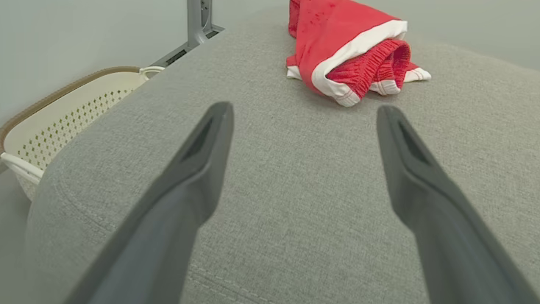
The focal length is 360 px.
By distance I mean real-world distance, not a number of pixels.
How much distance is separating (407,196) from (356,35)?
0.320 metres

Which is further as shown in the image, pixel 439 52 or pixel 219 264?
pixel 439 52

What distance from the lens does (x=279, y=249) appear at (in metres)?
0.265

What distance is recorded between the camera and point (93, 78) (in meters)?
0.715

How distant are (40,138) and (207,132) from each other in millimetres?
698

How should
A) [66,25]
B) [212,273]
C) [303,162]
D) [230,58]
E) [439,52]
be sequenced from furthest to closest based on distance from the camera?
1. [66,25]
2. [439,52]
3. [230,58]
4. [303,162]
5. [212,273]

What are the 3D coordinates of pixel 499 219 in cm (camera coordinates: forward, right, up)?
(28.2, 18.4, -5.5)

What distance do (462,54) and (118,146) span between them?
476 mm

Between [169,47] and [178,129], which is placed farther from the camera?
[169,47]

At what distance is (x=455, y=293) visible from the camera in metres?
0.063

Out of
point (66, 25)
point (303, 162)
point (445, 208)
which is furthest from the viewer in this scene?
point (66, 25)

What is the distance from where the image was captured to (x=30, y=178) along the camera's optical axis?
1.752 feet

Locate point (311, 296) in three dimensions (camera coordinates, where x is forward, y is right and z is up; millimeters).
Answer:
(251, 28, -95)

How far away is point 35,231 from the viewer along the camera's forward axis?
0.310 m

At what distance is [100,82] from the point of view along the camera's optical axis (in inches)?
28.74

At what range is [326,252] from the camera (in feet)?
0.864

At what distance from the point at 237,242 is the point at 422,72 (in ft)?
0.971

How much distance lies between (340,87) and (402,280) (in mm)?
172

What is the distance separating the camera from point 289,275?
257 mm

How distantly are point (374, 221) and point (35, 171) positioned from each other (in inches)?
18.50

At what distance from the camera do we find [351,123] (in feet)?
1.132

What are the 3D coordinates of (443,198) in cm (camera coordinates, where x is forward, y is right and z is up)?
(7.4, 3.6, -1.0)

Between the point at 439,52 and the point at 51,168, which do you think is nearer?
the point at 51,168
